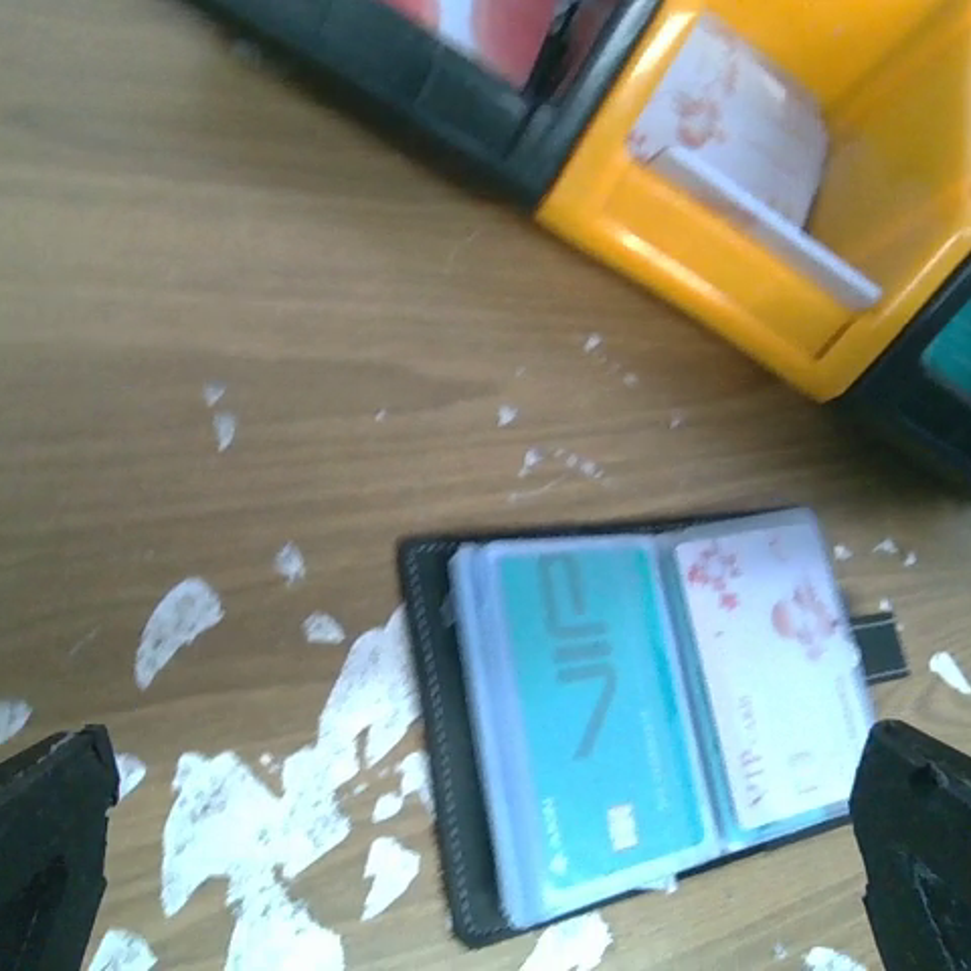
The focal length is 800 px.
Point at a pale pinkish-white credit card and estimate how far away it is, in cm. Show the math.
Pixel: (767, 618)
Edge pixels: (749, 533), (814, 809)
Apparent size = sqrt((814 - 749)**2 + (809 - 533)**2) = 284 px
True size ~ 8.5 cm
Distance from the camera = focal length * true size / apparent size = 800 * 8.5 / 284 = 23.9 cm
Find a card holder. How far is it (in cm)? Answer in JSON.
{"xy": [480, 921], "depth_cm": 19.7}
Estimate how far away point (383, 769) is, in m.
0.201
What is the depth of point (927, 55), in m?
0.300
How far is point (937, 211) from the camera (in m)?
0.252
